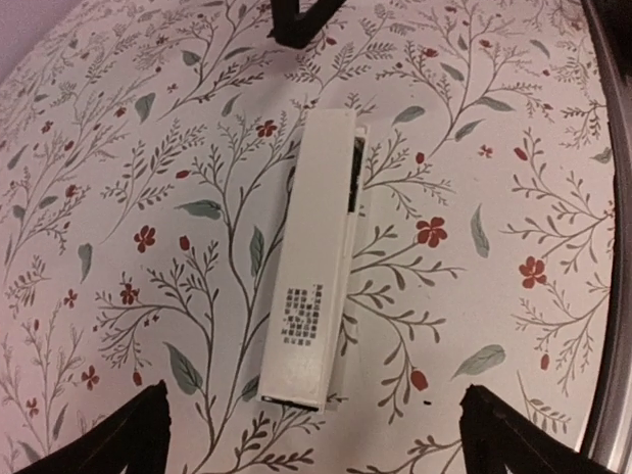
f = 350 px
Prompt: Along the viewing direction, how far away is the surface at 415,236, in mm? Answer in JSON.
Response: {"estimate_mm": 181}

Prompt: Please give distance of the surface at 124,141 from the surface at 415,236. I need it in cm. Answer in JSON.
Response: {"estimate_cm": 21.8}

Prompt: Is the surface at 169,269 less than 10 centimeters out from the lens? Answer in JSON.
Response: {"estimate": false}

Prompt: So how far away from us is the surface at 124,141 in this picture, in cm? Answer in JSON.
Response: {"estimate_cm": 23.2}

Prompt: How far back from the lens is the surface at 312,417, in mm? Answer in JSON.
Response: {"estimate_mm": 151}

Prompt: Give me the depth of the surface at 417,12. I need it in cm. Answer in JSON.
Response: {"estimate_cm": 26.0}

